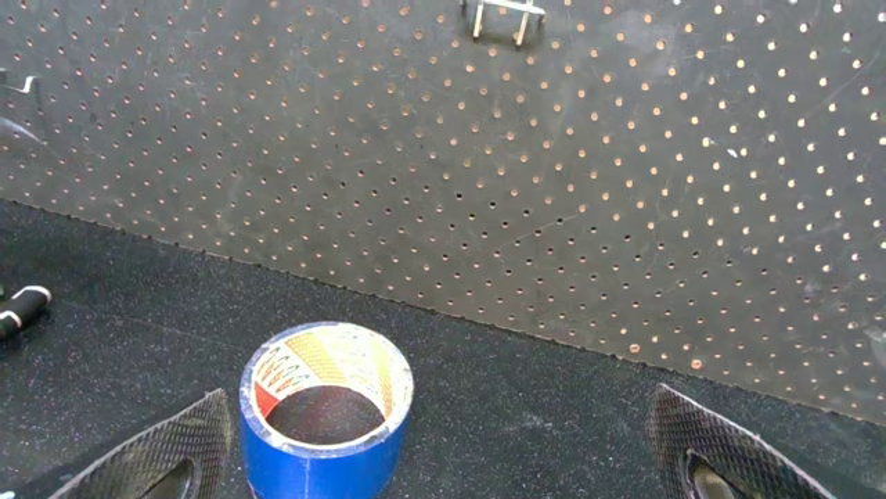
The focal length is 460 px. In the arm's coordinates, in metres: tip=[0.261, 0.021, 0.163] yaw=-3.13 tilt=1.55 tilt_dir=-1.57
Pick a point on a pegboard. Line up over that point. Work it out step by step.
Pegboard: pixel (598, 187)
Going straight down, the gripper lands: below the picture
Offset right in the picture ~ 0.114 m
Offset up in the picture ~ 0.231 m
Picture right, in the arm's axes = (cos(yaw), sin(yaw)) = (cos(-3.13), sin(-3.13)) = (-1.000, -0.012)
Picture up, in the arm's axes = (-sin(yaw), cos(yaw)) = (0.012, -1.000)
Move = offset right * picture right + offset up * picture up = 0.114 * (-1.000, -0.012) + 0.231 * (0.012, -1.000) = (-0.111, -0.232) m
Target = tip + move = (0.261, 0.021) + (-0.111, -0.232) = (0.150, -0.211) m
Length of the move = sqrt((-0.111)**2 + (-0.232)**2) = 0.257 m
Lined up before the move (within 0.02 m)? 0.257 >= 0.02, so no
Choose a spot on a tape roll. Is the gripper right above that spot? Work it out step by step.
Tape roll: pixel (324, 354)
Going straight down, the gripper lands: below the picture
Offset right in the picture ~ -0.049 m
Offset up in the picture ~ 0.136 m
Picture right, in the arm's axes = (cos(yaw), sin(yaw)) = (cos(-3.13), sin(-3.13)) = (-1.000, -0.012)
Picture up, in the arm's axes = (-sin(yaw), cos(yaw)) = (0.012, -1.000)
Move = offset right * picture right + offset up * picture up = -0.049 * (-1.000, -0.012) + 0.136 * (0.012, -1.000) = (0.051, -0.135) m
Target = tip + move = (0.261, 0.021) + (0.051, -0.135) = (0.312, -0.114) m
Length of the move = sqrt(0.051**2 + (-0.135)**2) = 0.144 m
Lined up (within 0.02 m)? 0.144 >= 0.02, so no
